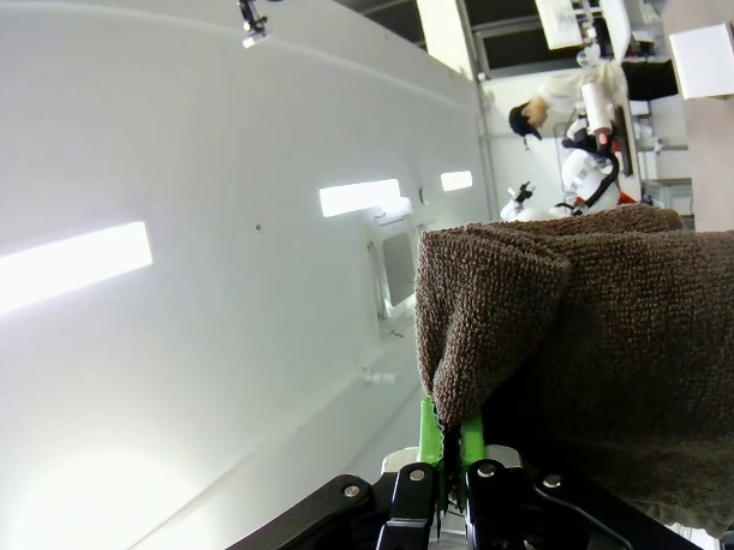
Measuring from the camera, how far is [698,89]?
0.476 metres

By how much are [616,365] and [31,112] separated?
168.8 cm

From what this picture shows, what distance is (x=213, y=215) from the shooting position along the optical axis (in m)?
1.862

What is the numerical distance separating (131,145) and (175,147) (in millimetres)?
223

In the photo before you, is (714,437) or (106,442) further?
(106,442)

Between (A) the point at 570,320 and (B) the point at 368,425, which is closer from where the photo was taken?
(A) the point at 570,320

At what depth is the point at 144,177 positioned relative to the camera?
1552mm

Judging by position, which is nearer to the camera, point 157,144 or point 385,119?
point 157,144

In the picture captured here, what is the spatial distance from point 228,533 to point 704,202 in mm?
2155

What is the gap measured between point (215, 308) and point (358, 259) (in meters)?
1.206

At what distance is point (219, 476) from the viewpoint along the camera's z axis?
1.743m

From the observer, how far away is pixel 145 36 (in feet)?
4.975

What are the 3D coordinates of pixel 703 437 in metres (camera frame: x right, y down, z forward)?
(0.106, 0.050, 0.102)

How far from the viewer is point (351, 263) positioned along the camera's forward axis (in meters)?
2.780

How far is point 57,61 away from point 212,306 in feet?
4.005

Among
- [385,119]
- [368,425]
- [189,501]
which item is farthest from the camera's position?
[385,119]

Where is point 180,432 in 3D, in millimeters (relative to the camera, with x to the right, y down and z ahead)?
(-768, 645, 1614)

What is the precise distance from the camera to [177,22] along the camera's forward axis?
164.8 centimetres

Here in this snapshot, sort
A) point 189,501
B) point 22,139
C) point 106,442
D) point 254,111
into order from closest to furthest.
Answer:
point 22,139, point 106,442, point 189,501, point 254,111

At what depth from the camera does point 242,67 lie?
201.9cm

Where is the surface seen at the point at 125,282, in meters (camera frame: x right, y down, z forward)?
(-0.900, 0.022, 1.468)

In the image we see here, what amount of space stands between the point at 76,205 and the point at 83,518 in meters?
1.125

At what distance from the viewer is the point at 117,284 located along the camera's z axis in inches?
56.57
